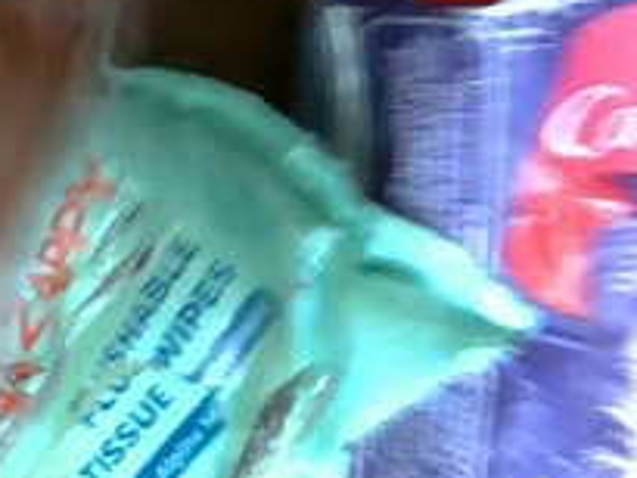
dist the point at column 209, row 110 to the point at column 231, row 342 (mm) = 32
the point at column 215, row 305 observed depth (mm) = 139
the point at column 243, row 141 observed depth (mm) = 140
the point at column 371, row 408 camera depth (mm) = 141
